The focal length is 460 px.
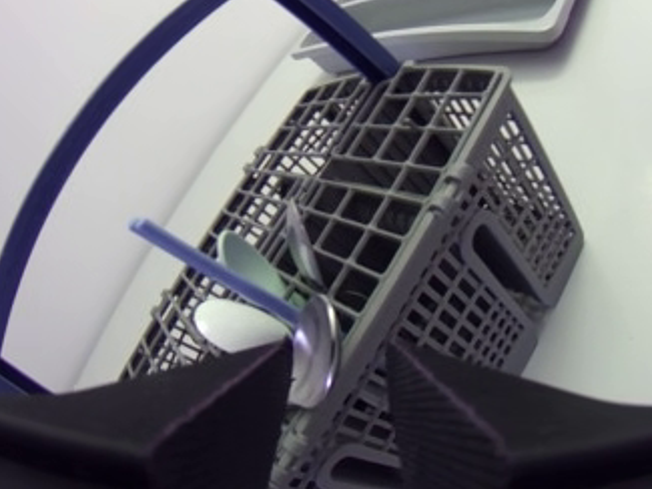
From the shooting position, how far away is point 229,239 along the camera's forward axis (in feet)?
0.534

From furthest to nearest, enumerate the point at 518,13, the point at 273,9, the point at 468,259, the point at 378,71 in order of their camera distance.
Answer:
the point at 273,9 → the point at 518,13 → the point at 378,71 → the point at 468,259

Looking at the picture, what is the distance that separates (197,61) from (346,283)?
2.162ft

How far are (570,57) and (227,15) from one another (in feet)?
1.961

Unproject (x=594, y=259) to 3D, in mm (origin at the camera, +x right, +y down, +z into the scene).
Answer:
(143, 9, 212)

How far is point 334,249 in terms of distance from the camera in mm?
174

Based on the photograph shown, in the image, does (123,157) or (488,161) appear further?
(123,157)

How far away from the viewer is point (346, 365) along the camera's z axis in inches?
5.48

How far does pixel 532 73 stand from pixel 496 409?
334mm

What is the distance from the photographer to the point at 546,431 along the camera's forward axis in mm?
45

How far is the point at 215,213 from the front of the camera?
577 mm

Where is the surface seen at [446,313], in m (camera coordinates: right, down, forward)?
(0.045, 0.026, 0.166)

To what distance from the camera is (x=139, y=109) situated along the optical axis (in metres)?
0.651

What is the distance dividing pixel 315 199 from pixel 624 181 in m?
0.178

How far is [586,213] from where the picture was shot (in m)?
0.228

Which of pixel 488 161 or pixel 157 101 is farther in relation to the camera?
pixel 157 101

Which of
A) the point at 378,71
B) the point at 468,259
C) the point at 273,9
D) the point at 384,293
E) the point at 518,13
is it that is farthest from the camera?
the point at 273,9

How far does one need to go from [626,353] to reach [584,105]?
0.576 ft

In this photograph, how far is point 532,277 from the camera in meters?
0.193

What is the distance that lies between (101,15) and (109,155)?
22.6 cm

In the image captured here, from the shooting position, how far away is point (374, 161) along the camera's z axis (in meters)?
0.178

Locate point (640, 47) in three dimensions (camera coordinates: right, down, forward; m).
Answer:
(0.227, -0.142, 0.248)

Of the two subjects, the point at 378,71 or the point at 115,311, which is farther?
the point at 115,311
